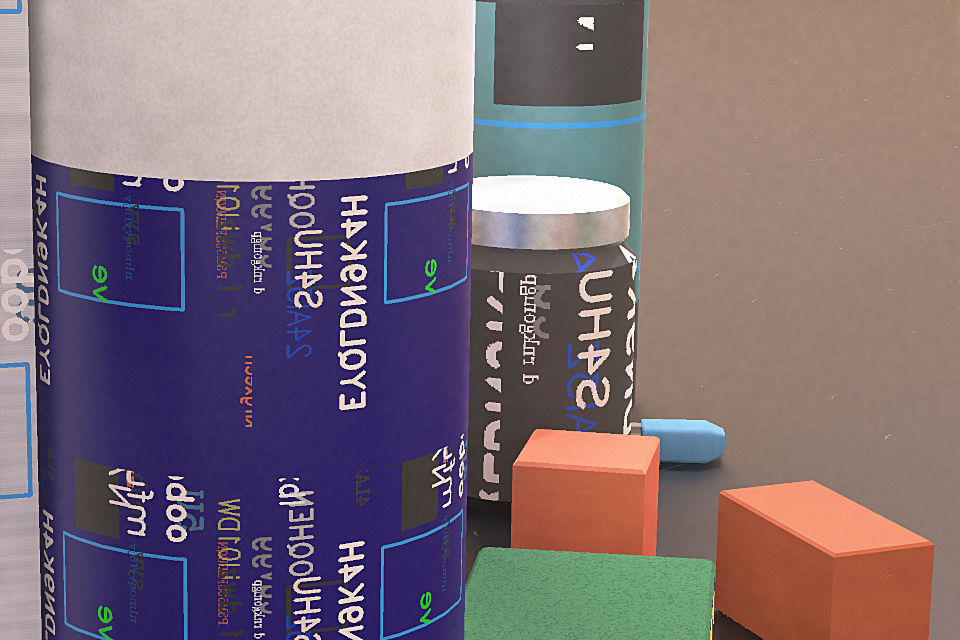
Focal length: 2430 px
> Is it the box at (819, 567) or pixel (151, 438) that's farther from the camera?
box at (819, 567)
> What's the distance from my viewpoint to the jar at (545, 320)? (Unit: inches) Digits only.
29.3
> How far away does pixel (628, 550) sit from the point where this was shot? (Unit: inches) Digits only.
27.0
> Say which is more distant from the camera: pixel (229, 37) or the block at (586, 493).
block at (586, 493)
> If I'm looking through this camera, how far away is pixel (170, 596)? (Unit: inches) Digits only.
18.0
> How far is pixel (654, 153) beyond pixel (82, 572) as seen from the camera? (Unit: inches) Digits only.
40.5
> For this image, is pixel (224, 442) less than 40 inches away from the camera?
yes
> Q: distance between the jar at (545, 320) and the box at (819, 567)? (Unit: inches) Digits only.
5.9
